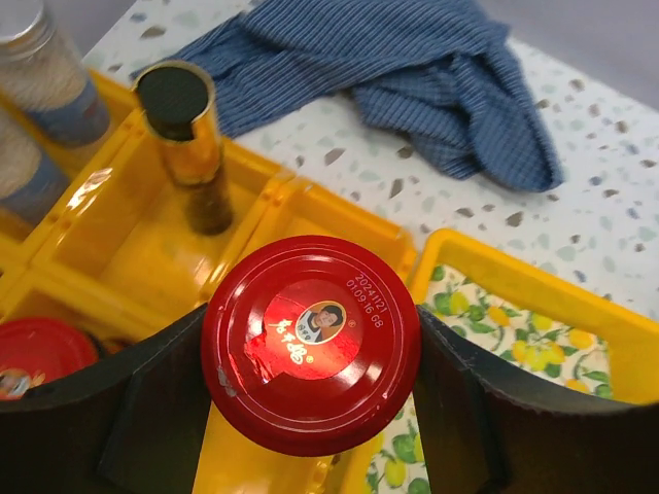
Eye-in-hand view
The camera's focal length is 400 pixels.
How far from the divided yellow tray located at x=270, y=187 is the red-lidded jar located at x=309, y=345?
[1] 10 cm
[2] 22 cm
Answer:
2
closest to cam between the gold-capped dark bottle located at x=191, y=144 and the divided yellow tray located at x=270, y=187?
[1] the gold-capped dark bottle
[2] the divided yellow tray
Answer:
1
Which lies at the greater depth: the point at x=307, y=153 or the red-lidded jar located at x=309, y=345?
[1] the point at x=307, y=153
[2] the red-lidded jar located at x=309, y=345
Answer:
1
